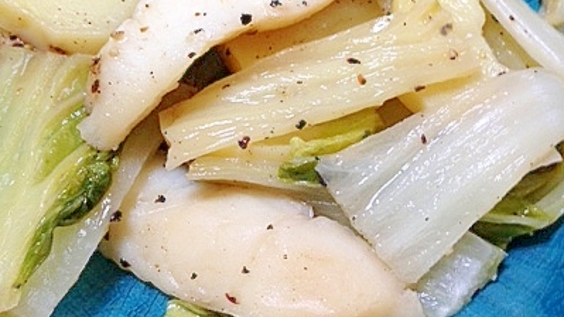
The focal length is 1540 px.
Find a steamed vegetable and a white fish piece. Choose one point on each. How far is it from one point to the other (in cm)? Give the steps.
Steamed vegetable: at (335, 72), depth ≈ 32.4 cm
White fish piece: at (229, 10), depth ≈ 32.4 cm
Difference in the image plane ≈ 2.6 cm
Depth difference = 32.4 - 32.4 = 0.0 cm
Total distance = sqrt(difference in the image plane^2 + depth difference^2) = sqrt(2.6^2 + 0.0^2) = 2.6 cm
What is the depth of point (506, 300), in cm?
32.7
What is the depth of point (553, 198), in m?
0.33
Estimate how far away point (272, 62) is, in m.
0.33
